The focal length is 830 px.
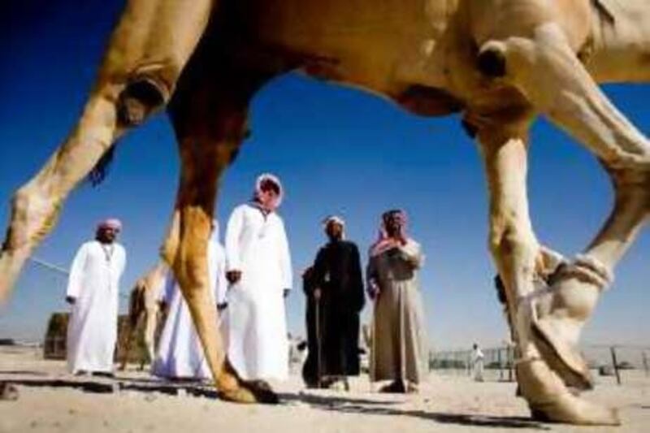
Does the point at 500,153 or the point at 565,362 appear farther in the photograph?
the point at 500,153

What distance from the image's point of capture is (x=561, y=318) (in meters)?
3.27

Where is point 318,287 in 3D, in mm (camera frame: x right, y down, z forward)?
(-80, 932, 10891)

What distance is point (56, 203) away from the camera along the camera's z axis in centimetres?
382

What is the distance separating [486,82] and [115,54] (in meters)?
1.85

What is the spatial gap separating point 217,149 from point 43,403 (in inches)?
81.1

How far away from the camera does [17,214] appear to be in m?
3.69

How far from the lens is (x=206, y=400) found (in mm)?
4336

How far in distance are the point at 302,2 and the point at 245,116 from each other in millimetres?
974

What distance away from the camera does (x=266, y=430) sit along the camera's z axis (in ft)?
9.55

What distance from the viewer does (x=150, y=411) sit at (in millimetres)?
3340

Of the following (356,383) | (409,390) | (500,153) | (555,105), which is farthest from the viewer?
(356,383)

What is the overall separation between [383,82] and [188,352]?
20.1 ft

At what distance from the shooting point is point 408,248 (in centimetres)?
1002

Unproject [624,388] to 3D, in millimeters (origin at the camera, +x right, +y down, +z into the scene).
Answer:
(4390, 2525, 12109)

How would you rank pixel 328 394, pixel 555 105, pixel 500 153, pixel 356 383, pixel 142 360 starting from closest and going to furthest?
pixel 555 105
pixel 500 153
pixel 328 394
pixel 356 383
pixel 142 360

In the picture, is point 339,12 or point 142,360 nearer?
point 339,12

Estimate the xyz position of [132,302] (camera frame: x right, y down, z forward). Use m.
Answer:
(-3.77, 1.69, 16.19)

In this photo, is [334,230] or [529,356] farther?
[334,230]

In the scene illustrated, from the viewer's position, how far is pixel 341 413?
12.7 feet

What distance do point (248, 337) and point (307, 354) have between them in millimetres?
1949

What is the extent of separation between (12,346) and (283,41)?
30631mm

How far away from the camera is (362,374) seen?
69.6 ft
